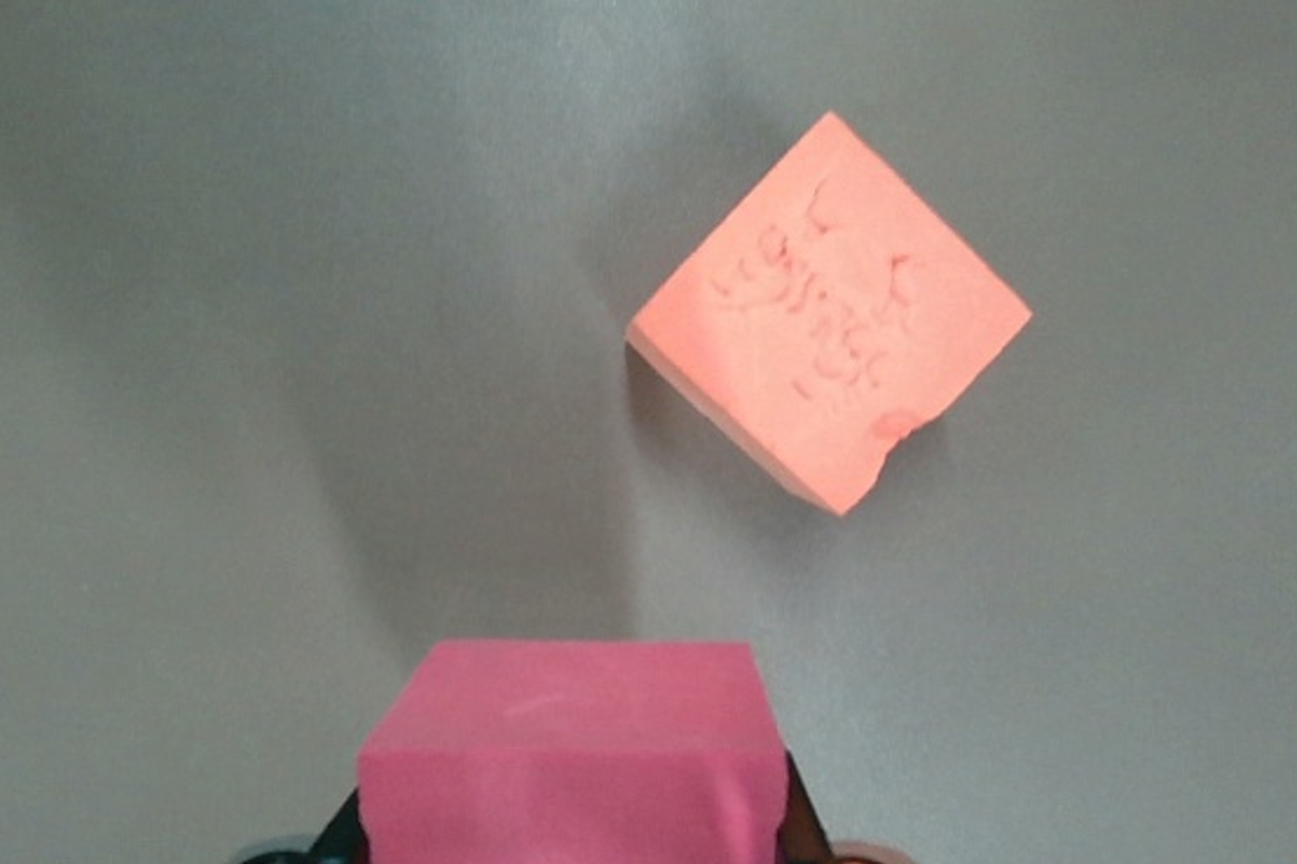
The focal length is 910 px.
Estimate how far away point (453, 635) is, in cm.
25.1
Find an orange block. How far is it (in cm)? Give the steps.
Position in the image: (832, 314)
Edge pixels: (723, 220), (931, 419)
Size in the image = √((931 - 723)² + (419 - 220)²) = 288 px
True size ≈ 6.1 cm
Distance from the camera = focal length × true size / size in the image = 910 × 6.1 / 288 = 19.3 cm
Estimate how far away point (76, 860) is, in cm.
25.3
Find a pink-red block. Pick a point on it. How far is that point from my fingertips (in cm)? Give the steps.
Where the fingertips would meet: pixel (587, 830), depth ≈ 16.4 cm
Pink-red block: pixel (577, 799), depth ≈ 12.3 cm
Ahead = object depth - fingertip depth = 12.3 - 16.4 = -4.1 cm
Right of the fingertips ≈ 0.1 cm
Down from the fingertips ≈ -2.0 cm
Distance = √(ahead² + right² + down²) = √((-4.1)² + 0.1² + (-2.0)²) = 4.6 cm
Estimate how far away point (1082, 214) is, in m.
0.248
